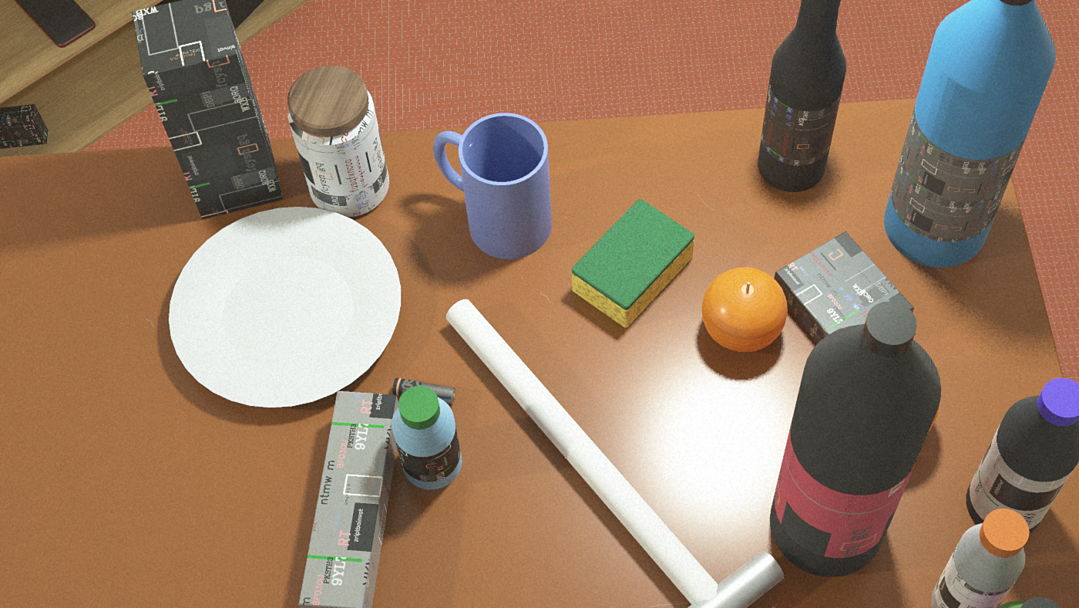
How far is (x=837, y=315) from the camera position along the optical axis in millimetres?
1235

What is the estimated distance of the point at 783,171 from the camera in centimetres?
131.1

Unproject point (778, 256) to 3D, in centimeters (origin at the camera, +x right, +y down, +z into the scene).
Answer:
(20.5, -4.1, 130.0)

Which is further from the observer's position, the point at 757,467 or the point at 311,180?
the point at 311,180

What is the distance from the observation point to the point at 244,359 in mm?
1263

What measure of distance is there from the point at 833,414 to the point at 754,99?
167.2 centimetres

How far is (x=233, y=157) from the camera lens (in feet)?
4.202

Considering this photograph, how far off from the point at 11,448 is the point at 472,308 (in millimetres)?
391

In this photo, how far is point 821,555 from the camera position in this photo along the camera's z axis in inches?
44.06

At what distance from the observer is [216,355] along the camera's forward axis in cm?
126.0

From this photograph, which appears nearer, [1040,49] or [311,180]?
[1040,49]

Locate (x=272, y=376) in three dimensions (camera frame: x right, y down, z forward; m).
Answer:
(-0.220, 0.059, 1.251)

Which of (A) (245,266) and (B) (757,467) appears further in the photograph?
(A) (245,266)

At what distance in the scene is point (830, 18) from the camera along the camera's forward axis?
3.816ft

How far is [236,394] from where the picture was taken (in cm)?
123.3

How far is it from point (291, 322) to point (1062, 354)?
4.680 feet

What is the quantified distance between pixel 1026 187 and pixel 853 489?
1581 millimetres
